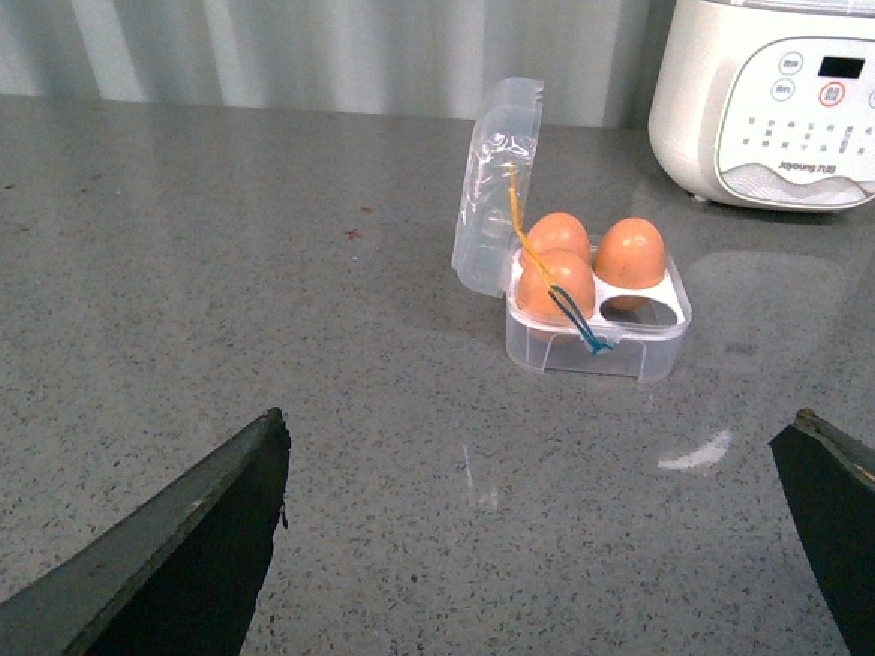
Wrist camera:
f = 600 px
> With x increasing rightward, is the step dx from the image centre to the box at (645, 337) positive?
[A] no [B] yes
[B] yes
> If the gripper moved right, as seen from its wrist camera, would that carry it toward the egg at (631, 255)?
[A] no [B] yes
[B] yes
